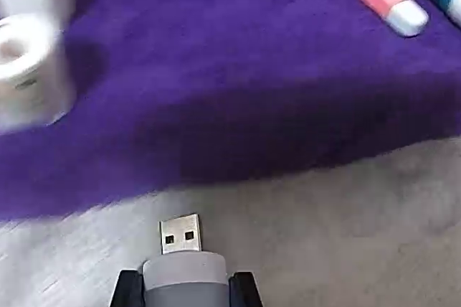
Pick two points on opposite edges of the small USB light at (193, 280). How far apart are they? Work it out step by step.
Actual size ≈ 2.2 cm
Opposite edges: (144, 285), (227, 277)
Apparent size = √((227 − 144)² + (285 − 277)²) = 83 px
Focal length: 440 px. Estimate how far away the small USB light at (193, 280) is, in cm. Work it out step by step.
Distance = focal length × actual size / apparent size = 440 × 2.2 / 83 = 11.7 cm
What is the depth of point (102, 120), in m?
0.11
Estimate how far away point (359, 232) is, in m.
0.14
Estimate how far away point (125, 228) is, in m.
0.14
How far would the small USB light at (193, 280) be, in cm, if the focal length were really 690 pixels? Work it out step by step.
Distance = focal length × actual size / apparent size = 690 × 2.2 / 83 = 18.3 cm
